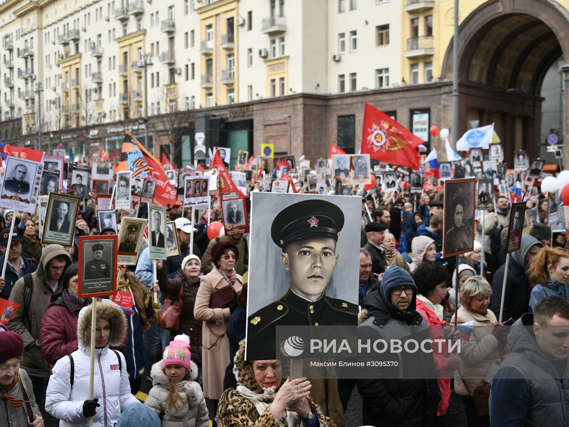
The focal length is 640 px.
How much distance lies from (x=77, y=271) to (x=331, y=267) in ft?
6.54

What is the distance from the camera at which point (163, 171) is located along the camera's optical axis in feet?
39.9

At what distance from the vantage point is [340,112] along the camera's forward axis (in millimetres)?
41022

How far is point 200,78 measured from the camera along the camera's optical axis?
49.8m

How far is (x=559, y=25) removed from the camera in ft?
102

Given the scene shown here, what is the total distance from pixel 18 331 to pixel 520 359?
13.2 feet

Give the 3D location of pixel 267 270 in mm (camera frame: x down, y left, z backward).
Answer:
(290, 88, -3261)

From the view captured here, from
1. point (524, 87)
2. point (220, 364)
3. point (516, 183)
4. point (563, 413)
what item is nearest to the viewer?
point (563, 413)

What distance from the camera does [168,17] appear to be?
5365cm

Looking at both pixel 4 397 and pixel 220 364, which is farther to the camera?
pixel 220 364

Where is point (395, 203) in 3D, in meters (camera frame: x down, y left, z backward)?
(-0.22, -2.54, -14.59)

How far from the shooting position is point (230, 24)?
47388mm

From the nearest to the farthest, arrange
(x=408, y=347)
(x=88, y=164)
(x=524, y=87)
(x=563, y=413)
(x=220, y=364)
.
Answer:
(x=563, y=413), (x=408, y=347), (x=220, y=364), (x=88, y=164), (x=524, y=87)

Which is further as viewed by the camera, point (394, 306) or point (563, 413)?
point (394, 306)

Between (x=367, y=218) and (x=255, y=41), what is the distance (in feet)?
113

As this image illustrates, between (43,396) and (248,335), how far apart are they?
3145mm

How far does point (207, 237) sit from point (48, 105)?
7251 cm

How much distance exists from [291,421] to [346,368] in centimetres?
76

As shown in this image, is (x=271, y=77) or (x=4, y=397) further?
(x=271, y=77)

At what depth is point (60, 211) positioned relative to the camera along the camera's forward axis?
21.8 feet

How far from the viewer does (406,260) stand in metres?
8.74

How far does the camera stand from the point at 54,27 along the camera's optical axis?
74763 mm

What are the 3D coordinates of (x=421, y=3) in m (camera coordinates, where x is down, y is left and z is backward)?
(-11.63, -7.56, -35.45)
